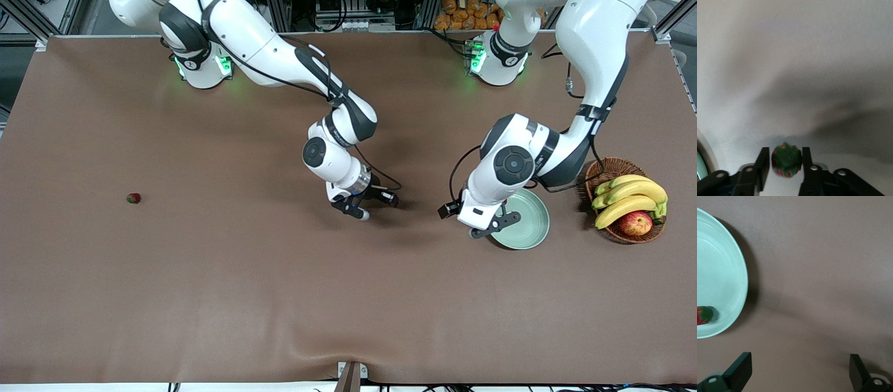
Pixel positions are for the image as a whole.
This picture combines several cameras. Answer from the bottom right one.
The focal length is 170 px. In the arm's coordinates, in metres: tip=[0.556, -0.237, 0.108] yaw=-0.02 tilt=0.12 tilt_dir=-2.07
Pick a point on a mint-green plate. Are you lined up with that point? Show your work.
Mint-green plate: at (711, 251)
Spot straight below the gripper: (808, 324)
Error right in the image ~ -0.146 m
Error up in the image ~ 0.121 m
Image right, in the arm's axes = (cos(yaw), sin(yaw)) = (cos(-0.02), sin(-0.02)) = (1.000, -0.020)
Image up, in the arm's axes = (-sin(yaw), cos(yaw)) = (0.020, 1.000)
Move = error right * image right + error up * image up = -0.146 * (1.000, -0.020) + 0.121 * (0.020, 1.000) = (-0.144, 0.124) m
Goal = tip + move = (0.556, -0.237) + (-0.144, 0.124) = (0.412, -0.113) m
Distance to move = sqrt((-0.144)**2 + 0.124**2) = 0.190 m
Lined up (within 0.02 m)? 0.190 >= 0.02, so no
